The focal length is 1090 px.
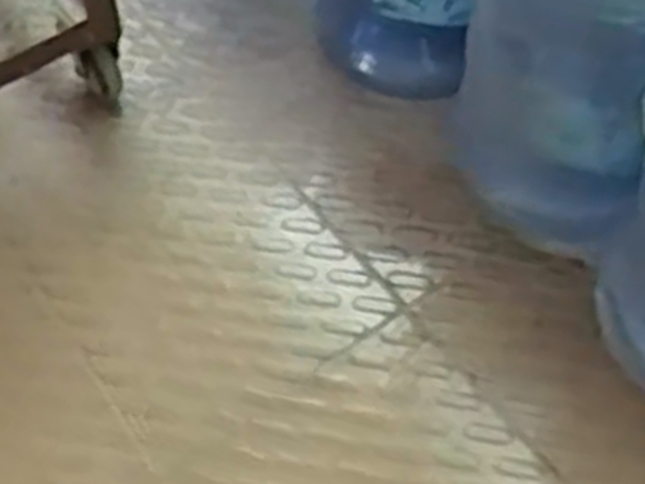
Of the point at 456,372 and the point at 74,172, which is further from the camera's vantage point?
the point at 74,172

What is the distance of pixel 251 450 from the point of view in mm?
1106

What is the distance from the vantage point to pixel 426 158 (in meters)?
1.288

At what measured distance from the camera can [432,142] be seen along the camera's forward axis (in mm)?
1280

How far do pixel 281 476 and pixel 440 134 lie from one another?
434mm

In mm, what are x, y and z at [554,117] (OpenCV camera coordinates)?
(226, -123, 1080)

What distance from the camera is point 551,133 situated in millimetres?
1098

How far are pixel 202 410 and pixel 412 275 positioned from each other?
27.6cm

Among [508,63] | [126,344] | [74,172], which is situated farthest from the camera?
[74,172]

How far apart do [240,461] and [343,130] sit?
43.3cm

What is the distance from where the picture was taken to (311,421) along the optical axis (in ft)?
3.675

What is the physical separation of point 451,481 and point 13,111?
28.13 inches

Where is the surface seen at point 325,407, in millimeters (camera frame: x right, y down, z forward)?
(2, 167, 1127)

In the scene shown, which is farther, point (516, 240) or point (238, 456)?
point (516, 240)

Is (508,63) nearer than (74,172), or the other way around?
(508,63)

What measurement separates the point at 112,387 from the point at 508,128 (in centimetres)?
49.2

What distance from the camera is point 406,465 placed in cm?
108.8

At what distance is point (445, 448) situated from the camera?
3.602 feet

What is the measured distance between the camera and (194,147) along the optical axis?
4.316 ft

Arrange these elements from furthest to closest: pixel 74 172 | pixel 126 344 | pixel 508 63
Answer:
pixel 74 172 > pixel 126 344 > pixel 508 63

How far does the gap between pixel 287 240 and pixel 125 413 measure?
26.6cm

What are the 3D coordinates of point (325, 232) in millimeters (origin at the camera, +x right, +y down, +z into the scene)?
(3, -11, 1251)

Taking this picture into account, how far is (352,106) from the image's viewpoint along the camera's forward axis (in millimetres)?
1348
